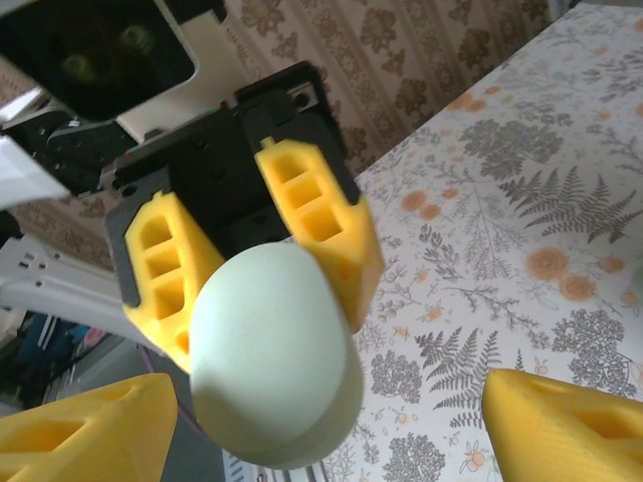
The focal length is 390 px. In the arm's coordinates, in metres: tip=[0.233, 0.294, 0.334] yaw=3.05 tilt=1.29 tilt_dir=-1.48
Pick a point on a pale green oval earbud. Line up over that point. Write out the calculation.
Pale green oval earbud: at (277, 386)
Spot straight below the gripper: (329, 390)
Gap right in the picture ≈ -0.006 m
Gap up in the picture ≈ -0.003 m
Picture right, in the arm's axes = (cos(yaw), sin(yaw)) = (cos(3.05), sin(3.05)) = (-0.996, 0.091)
Picture up, in the arm's axes = (-sin(yaw), cos(yaw)) = (-0.091, -0.996)
Move = gap right × picture right + gap up × picture up = -0.006 × (-0.996, 0.091) + (-0.003) × (-0.091, -0.996) = (0.006, 0.002) m
New position = tip + move = (0.233, 0.294) + (0.006, 0.002) = (0.239, 0.296) m
Distance to move = √(0.006² + 0.002²) = 0.006 m
Already lined up (within 0.02 m)? 0.006 < 0.02, so yes
